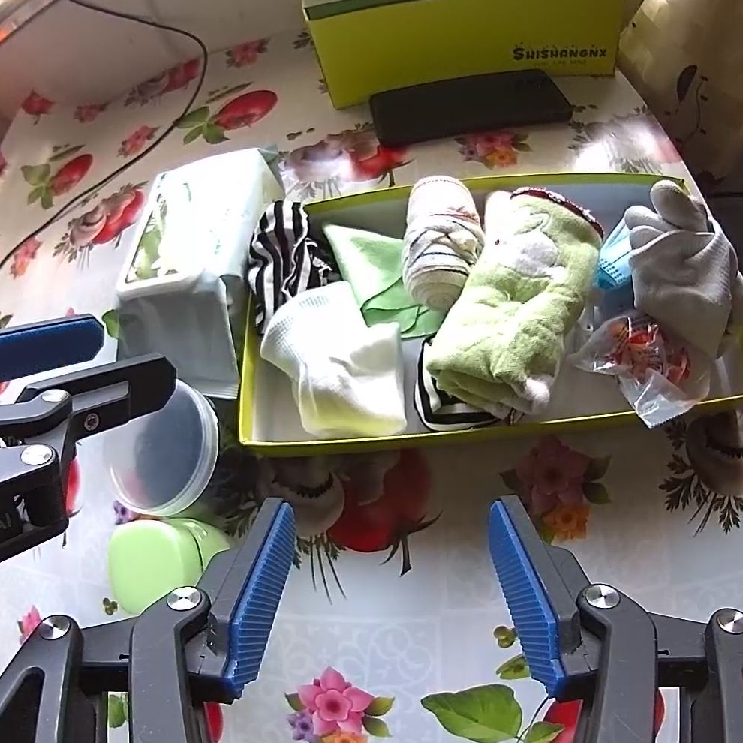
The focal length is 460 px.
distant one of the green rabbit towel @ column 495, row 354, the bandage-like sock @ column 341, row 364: bandage-like sock
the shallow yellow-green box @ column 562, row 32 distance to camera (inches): 11
